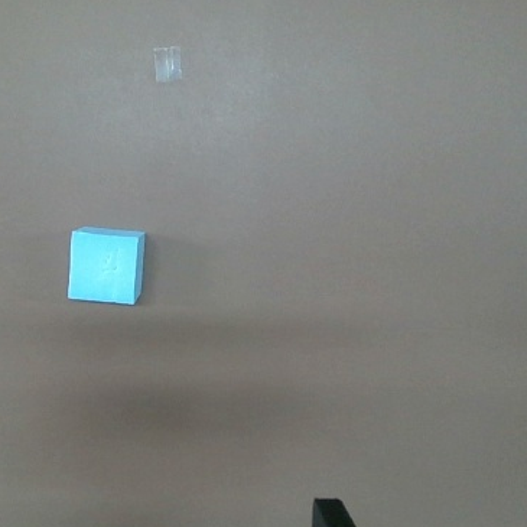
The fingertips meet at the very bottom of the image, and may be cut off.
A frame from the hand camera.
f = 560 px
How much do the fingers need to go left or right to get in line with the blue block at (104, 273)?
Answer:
Taken left-right from the claw, the blue block at (104, 273) is located 0.061 m to the left.
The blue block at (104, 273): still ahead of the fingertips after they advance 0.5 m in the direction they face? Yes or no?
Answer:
no
